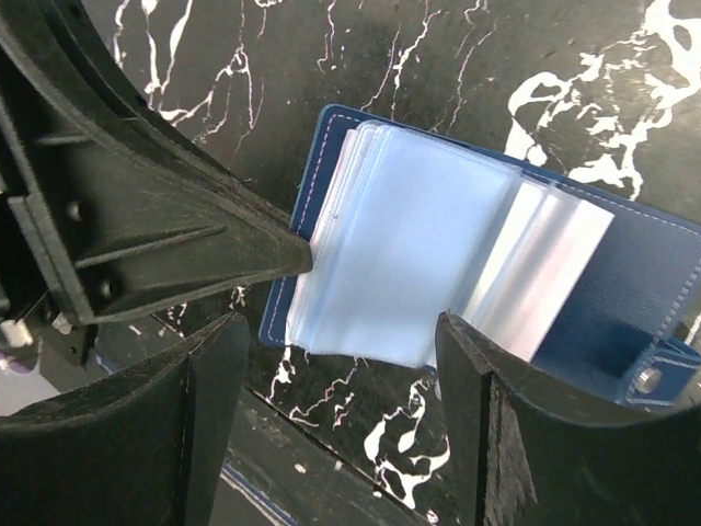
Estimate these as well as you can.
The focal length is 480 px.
- Please tell me the depth of point (542, 226) as seen from the camera. Give it in centimeters. Roughly is fine. Format: JSON
- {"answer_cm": 17}
- Please tell me the depth of point (507, 275) as seen from the camera. Give it in centimeters. Roughly is fine. Format: JSON
- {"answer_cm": 18}
- Please tell me the depth of point (423, 434) as seen from the camera. Give it in centimeters. Roughly is fine. Format: JSON
- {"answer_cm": 24}
